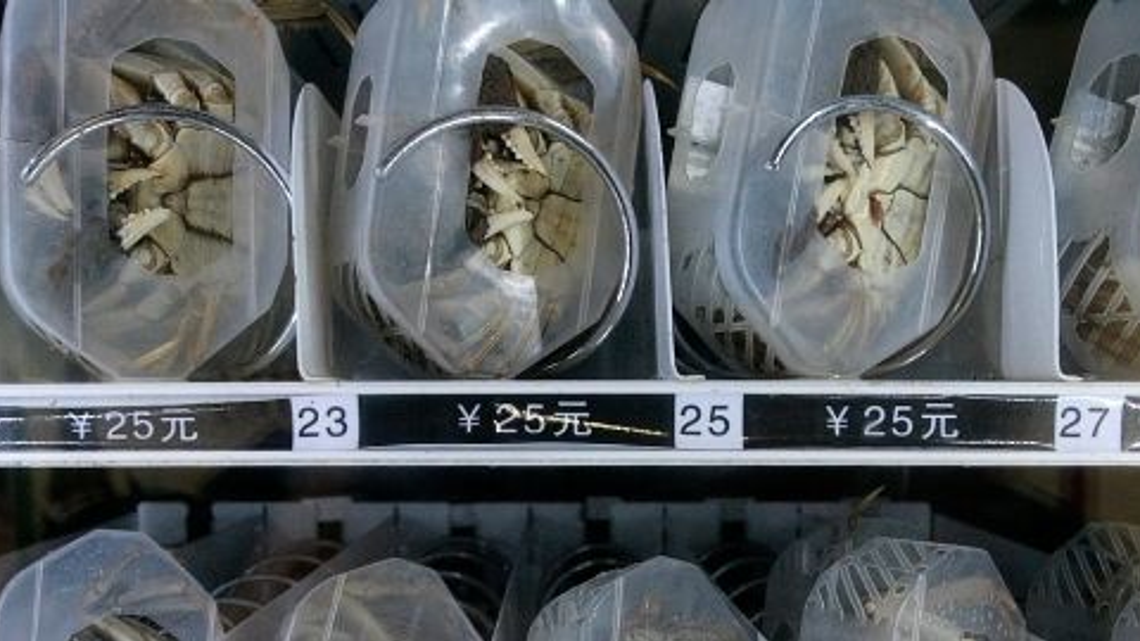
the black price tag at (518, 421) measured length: 8.5 cm.
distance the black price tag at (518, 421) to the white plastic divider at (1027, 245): 15.6 cm.
